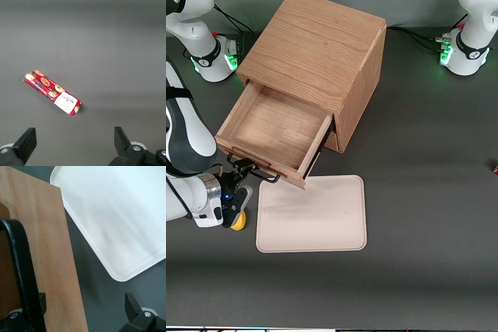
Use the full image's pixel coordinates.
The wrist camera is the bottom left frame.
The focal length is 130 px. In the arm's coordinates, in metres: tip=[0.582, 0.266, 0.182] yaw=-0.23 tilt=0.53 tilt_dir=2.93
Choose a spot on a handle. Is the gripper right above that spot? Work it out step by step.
Handle: pixel (19, 263)
Where the gripper would land: (130, 260)
Offset right in the picture ≈ -0.017 m
Offset up in the picture ≈ 0.050 m (measured in the arm's xy plane; from this camera angle, the point appears below the landing spot)
Picture right, in the arm's axes = (cos(yaw), sin(yaw)) = (cos(-0.23), sin(-0.23)) = (0.974, -0.228)
Picture up, in the arm's axes = (-sin(yaw), cos(yaw)) = (0.228, 0.974)
Move = offset right × picture right + offset up × picture up = -0.017 × (0.974, -0.228) + 0.050 × (0.228, 0.974) = (-0.005, 0.053) m
New position = tip + move = (0.582, 0.266) + (-0.005, 0.053) = (0.577, 0.319) m
Length of the move = √((-0.005)² + 0.053²) = 0.053 m
Lined up (within 0.02 m)? 0.053 ≥ 0.02, so no
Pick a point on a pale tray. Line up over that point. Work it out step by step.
Pale tray: pixel (132, 218)
Where the gripper would land: (130, 260)
Offset right in the picture ≈ 0.003 m
Offset up in the picture ≈ 0.099 m
Picture right, in the arm's axes = (cos(yaw), sin(yaw)) = (cos(-0.23), sin(-0.23)) = (0.974, -0.228)
Picture up, in the arm's axes = (-sin(yaw), cos(yaw)) = (0.228, 0.974)
Move = offset right × picture right + offset up × picture up = 0.003 × (0.974, -0.228) + 0.099 × (0.228, 0.974) = (0.025, 0.096) m
New position = tip + move = (0.582, 0.266) + (0.025, 0.096) = (0.607, 0.362) m
Length of the move = √(0.025² + 0.096²) = 0.099 m
Lined up to begin with (within 0.02 m)? 0.099 ≥ 0.02, so no
